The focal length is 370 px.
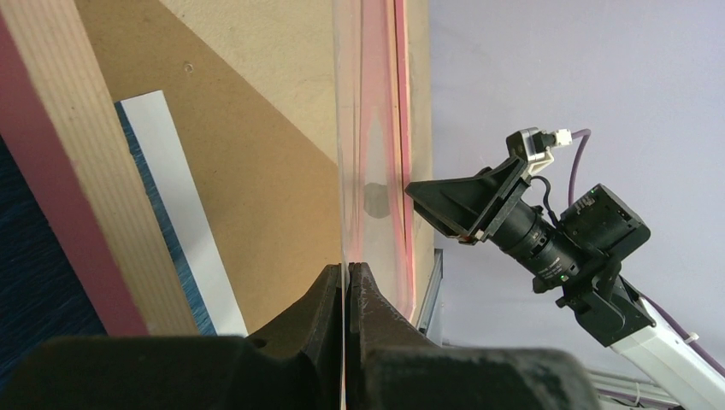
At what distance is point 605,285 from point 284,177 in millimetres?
348

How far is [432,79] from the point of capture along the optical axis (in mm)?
606

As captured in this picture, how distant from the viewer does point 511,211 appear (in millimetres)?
382

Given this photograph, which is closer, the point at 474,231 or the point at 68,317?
the point at 68,317

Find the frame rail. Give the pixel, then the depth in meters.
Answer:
[60,171], 0.098 meters

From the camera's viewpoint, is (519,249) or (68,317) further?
(519,249)

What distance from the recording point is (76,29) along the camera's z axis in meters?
0.10

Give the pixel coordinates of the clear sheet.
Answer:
(346, 171)

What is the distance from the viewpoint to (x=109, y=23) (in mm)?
108

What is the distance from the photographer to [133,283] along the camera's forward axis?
121mm

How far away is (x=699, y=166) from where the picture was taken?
539 millimetres

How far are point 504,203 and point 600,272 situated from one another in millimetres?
121

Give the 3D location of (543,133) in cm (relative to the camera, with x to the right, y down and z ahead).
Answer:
(20.4, -8.7, 42.6)

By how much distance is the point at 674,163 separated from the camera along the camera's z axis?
21.59 inches

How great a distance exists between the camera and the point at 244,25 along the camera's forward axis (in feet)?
0.55

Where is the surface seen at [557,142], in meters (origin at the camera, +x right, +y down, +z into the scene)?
(0.226, -0.079, 0.435)

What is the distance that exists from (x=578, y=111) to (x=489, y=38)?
0.18 metres

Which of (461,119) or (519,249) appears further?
(461,119)

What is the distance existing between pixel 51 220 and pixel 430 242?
618mm
